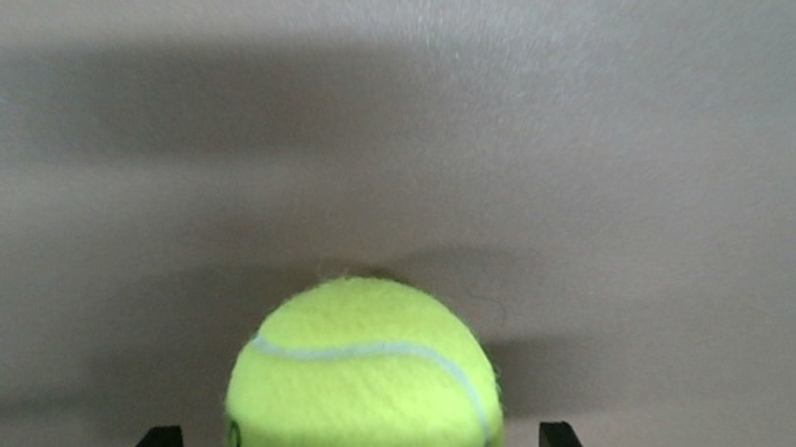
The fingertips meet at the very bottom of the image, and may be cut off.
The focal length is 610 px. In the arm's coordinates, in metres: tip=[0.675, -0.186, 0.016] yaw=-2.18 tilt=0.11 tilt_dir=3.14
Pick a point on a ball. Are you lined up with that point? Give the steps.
Ball: at (365, 413)
Spot straight below the gripper: (362, 436)
Gap right in the image: about 0.001 m
Gap up in the image: about 0.029 m
Image right, in the arm's axes = (cos(yaw), sin(yaw)) = (cos(-2.18), sin(-2.18)) = (-0.572, -0.820)
Image up, in the arm's axes = (-sin(yaw), cos(yaw)) = (0.820, -0.572)
Move = gap right * image right + gap up * image up = 0.001 * (-0.572, -0.820) + 0.029 * (0.820, -0.572) = (0.023, -0.017) m
Goal = tip + move = (0.675, -0.186) + (0.023, -0.017) = (0.698, -0.203) m
Distance to move = sqrt(0.023^2 + (-0.017)^2) = 0.029 m
Lined up (within 0.02 m)? 0.029 >= 0.02, so no
